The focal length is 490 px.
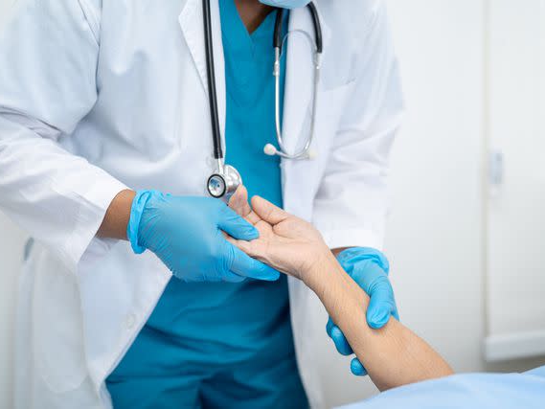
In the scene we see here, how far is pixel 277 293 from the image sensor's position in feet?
3.75

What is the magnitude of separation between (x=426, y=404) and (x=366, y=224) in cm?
55

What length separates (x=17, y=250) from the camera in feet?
3.89

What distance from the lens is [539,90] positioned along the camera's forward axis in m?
1.57

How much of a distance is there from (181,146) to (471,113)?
105cm

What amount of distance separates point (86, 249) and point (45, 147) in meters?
0.19

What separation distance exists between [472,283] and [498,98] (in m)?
0.62

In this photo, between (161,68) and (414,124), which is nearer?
(161,68)

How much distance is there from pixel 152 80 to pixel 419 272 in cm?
108

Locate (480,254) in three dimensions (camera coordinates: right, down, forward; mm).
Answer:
(704, 169, 1664)

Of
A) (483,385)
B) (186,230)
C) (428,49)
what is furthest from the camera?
(428,49)

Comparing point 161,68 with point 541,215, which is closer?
point 161,68

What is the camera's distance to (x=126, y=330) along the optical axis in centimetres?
95

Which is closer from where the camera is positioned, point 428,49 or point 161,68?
point 161,68

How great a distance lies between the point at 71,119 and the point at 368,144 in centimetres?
66

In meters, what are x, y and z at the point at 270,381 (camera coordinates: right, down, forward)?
(0.00, 0.41, 1.14)

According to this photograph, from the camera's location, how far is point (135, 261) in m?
0.98

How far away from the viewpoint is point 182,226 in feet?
2.61

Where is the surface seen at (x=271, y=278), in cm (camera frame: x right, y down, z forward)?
(0, 13, 88)

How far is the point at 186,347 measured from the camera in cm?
105

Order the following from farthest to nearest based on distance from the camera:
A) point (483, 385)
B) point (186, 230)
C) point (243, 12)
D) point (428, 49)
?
point (428, 49)
point (243, 12)
point (186, 230)
point (483, 385)

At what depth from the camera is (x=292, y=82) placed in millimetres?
1021

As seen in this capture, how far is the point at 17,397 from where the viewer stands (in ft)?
3.65
